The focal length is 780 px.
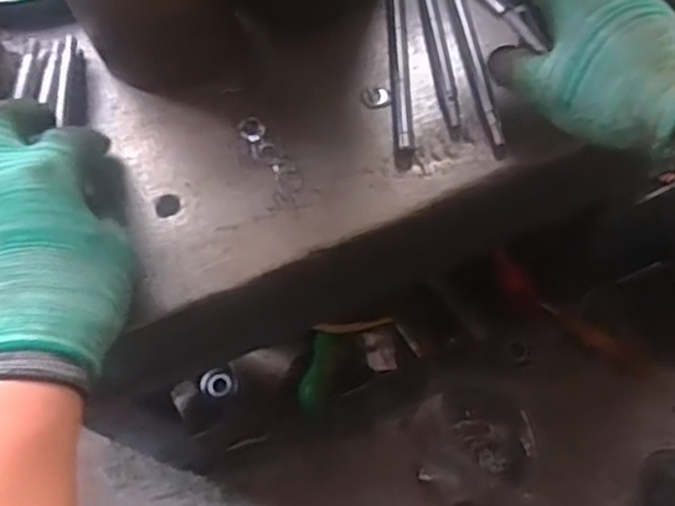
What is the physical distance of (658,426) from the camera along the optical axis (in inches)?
32.16

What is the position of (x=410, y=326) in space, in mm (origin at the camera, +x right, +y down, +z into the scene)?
(80, 80, 840)

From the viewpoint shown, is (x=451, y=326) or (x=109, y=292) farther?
(x=451, y=326)

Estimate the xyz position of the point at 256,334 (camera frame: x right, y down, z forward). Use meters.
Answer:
(-0.084, 0.087, 0.847)

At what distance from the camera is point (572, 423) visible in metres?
0.802

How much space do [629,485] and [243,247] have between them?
573 mm

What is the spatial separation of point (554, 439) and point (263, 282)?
1.151ft

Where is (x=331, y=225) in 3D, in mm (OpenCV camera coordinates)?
(-2, -17, 459)

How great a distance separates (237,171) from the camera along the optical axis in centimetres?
47.4

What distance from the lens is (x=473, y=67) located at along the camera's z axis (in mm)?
489

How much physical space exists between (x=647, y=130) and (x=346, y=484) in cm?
55.0

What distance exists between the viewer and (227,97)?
19.30 inches

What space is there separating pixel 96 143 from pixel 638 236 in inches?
24.57

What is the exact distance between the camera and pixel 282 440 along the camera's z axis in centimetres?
79.6

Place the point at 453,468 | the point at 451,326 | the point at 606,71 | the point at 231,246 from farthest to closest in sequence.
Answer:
the point at 451,326 → the point at 453,468 → the point at 231,246 → the point at 606,71

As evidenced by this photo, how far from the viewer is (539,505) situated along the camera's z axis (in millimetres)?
793

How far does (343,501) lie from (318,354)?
153 mm

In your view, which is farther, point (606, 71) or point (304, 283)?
point (304, 283)

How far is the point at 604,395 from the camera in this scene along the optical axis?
0.806m

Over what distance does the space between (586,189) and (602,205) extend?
1.03 inches

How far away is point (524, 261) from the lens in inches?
35.83

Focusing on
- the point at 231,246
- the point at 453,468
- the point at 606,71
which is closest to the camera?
the point at 606,71

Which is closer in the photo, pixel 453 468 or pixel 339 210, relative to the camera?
pixel 339 210
